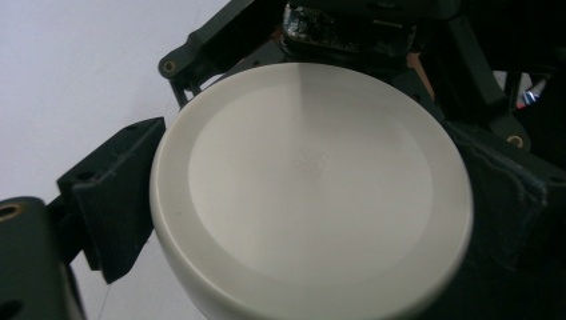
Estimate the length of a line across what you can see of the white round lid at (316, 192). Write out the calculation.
True size ~ 7.9 cm
Edge pixels: (151, 192), (470, 192)
Size in pixels = 470 - 151 = 319 px
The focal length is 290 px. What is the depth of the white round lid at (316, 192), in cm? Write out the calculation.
Depth = focal length * true size / size in pixels = 290 * 7.9 / 319 = 7.2 cm
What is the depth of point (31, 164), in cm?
24.6
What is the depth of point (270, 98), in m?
0.086
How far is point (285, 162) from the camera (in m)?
0.076
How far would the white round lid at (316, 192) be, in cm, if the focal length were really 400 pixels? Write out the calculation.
Depth = focal length * true size / size in pixels = 400 * 7.9 / 319 = 9.9 cm
